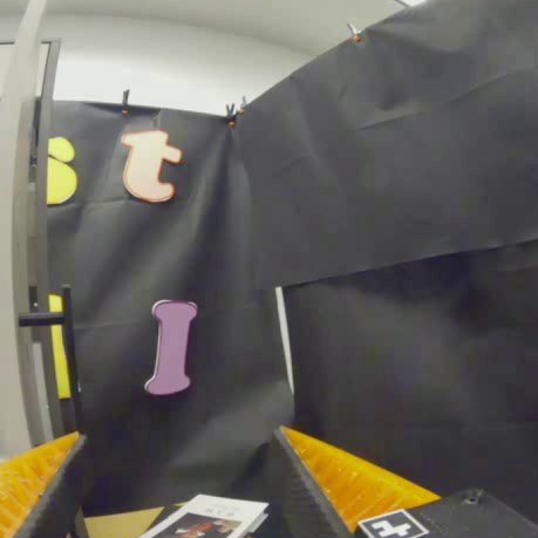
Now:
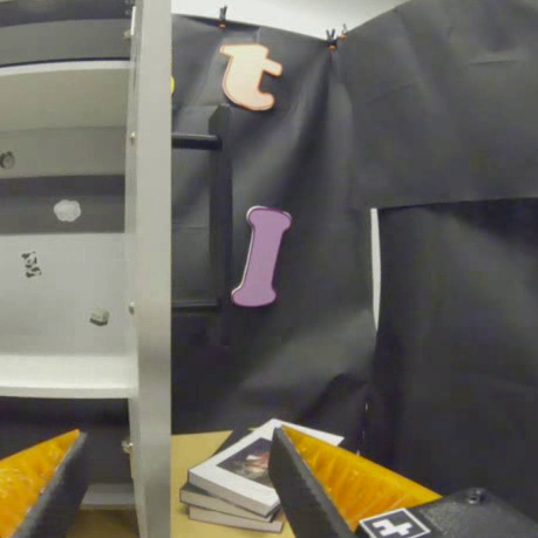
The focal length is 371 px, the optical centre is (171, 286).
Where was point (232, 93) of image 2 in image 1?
[132, 186]
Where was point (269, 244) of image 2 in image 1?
[177, 335]
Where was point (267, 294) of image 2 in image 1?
[181, 381]
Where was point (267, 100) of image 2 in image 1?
[167, 190]
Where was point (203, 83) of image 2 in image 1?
[105, 177]
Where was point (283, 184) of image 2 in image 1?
[187, 274]
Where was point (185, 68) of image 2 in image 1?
[88, 161]
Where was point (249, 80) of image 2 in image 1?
[148, 170]
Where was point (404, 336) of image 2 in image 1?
[320, 404]
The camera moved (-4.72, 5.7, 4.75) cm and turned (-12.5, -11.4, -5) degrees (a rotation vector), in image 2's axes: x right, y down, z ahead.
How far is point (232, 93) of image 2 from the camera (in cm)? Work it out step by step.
Match in image 1: (132, 186)
Lens distortion: too large to triangulate
Estimated depth ≈ 89.9 cm
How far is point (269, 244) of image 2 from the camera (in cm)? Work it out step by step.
Match in image 1: (177, 335)
Lens distortion: too large to triangulate
Estimated depth ≈ 94.9 cm
